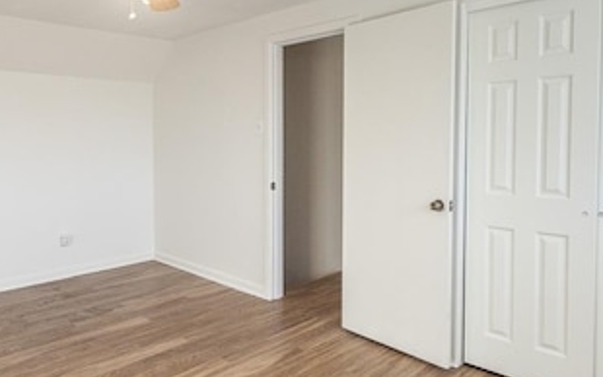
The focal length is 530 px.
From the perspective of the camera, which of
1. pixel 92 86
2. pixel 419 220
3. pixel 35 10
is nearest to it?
pixel 419 220

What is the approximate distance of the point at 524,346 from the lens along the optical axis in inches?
107

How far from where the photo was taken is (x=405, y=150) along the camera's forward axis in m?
3.13

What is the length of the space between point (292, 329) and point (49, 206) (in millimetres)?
2677

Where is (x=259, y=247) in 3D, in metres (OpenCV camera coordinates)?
(-0.34, 0.50, 4.35)

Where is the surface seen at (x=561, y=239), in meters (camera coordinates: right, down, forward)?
(1.27, 0.26, 2.59)

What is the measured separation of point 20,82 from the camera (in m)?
4.65

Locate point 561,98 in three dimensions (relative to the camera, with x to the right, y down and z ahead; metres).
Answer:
(1.23, -0.42, 2.58)

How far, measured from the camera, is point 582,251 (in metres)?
2.51

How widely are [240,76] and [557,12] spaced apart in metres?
2.47

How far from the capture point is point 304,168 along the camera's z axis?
5.07 meters

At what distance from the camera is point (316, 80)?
5148mm

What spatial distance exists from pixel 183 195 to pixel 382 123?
255cm

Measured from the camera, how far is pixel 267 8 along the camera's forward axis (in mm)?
3935

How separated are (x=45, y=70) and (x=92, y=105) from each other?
1.67 ft

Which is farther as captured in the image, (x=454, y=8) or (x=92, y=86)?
(x=92, y=86)

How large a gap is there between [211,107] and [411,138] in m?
2.20

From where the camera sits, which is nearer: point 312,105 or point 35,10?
point 35,10

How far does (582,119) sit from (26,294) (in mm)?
4268

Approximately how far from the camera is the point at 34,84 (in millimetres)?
4735

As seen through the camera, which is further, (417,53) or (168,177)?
(168,177)

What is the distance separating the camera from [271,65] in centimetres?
411

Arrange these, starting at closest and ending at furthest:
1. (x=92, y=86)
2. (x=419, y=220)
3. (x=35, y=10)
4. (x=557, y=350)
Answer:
(x=557, y=350) → (x=419, y=220) → (x=35, y=10) → (x=92, y=86)
